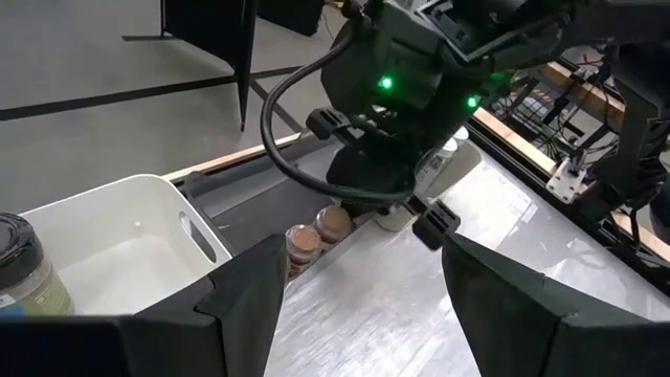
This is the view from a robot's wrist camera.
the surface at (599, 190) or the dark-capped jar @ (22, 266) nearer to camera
The dark-capped jar @ (22, 266).
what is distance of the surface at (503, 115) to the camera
248.4 centimeters.
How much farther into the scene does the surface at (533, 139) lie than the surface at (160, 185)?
215.3 centimeters.
